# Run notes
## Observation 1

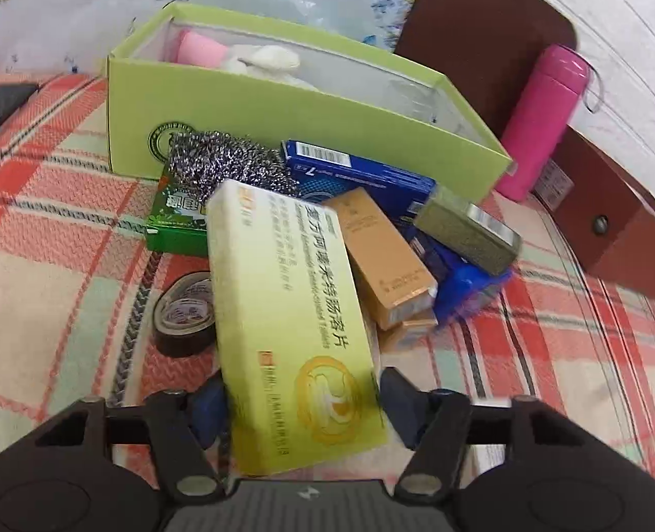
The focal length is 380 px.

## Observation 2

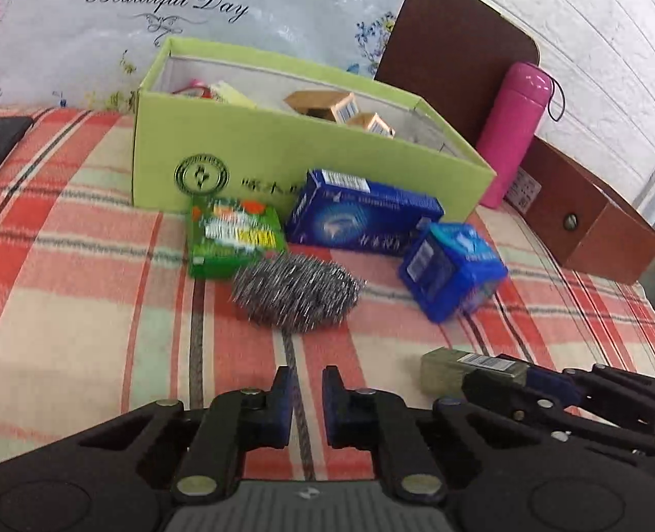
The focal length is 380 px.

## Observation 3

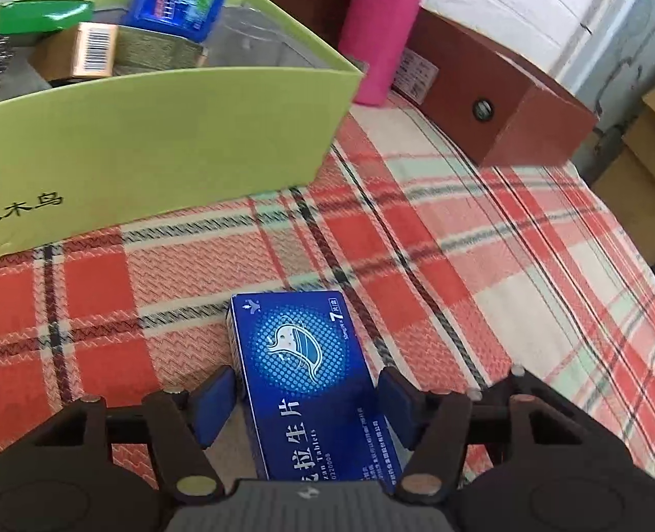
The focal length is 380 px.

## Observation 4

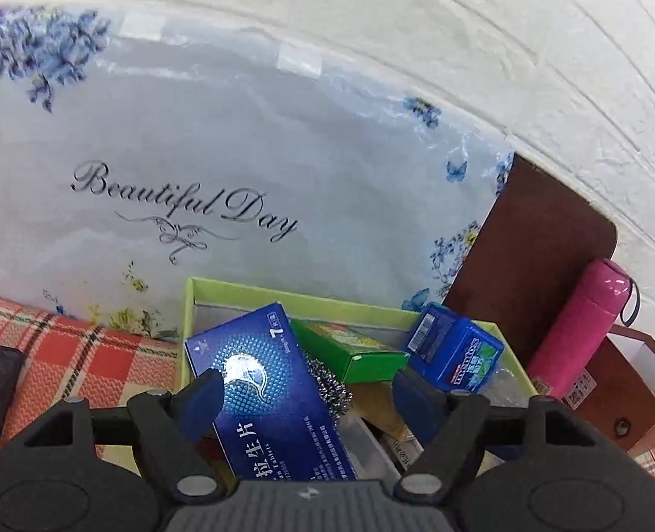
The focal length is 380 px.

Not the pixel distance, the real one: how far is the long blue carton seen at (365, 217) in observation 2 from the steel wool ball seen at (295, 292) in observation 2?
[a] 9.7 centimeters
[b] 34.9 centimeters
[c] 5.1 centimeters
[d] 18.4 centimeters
[a] 9.7 centimeters
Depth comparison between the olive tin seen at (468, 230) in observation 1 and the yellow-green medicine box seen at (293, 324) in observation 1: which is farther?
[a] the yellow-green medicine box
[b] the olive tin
[b] the olive tin
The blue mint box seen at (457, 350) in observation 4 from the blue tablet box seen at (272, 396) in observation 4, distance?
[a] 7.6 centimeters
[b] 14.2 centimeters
[b] 14.2 centimeters
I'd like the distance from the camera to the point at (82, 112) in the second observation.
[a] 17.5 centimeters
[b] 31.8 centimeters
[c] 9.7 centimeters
[b] 31.8 centimeters
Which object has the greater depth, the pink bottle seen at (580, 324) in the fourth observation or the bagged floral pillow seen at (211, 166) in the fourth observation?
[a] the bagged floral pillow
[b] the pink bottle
[b] the pink bottle
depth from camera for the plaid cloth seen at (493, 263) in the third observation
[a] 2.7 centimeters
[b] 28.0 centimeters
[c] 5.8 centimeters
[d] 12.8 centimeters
[b] 28.0 centimeters
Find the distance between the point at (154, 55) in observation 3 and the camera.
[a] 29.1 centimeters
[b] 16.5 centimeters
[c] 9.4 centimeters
[b] 16.5 centimeters
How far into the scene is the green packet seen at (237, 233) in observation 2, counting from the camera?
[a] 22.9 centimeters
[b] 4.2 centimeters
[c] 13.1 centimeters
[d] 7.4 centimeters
[a] 22.9 centimeters
